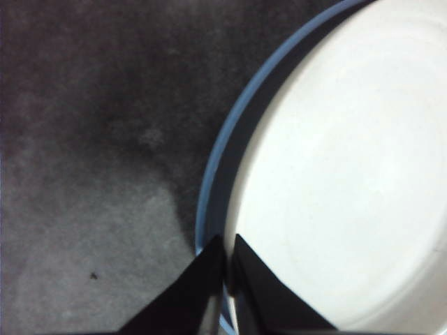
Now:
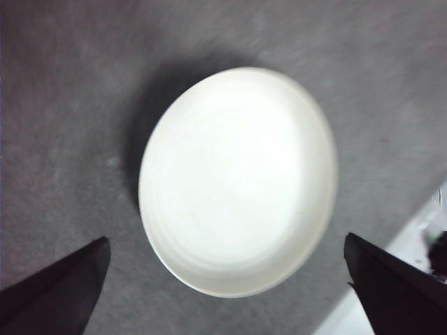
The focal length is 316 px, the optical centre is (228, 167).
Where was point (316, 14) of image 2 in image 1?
out of view
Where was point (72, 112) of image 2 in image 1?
[74, 12]
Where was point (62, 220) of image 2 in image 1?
[35, 239]
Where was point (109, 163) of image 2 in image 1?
[140, 138]
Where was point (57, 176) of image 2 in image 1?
[30, 153]
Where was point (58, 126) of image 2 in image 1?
[38, 42]
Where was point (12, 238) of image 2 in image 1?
out of view
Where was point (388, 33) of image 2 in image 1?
out of view
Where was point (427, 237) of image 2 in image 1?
out of view
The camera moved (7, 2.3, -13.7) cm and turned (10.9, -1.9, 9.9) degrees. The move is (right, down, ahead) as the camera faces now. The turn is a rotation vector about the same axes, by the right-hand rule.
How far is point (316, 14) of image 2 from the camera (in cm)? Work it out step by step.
In image 1: out of view, so can't triangulate
Depth ≈ 34.0 cm
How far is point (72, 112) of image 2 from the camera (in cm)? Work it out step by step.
In image 1: (74, 12)
Lens distortion: small
Without the rotation = (74, 12) rotated by (-10.9, 1.9, -9.9) degrees = (78, 107)
Parallax in x = 78 − 72 = 6 px, too small to triangulate
Depth ≈ 25.4 cm
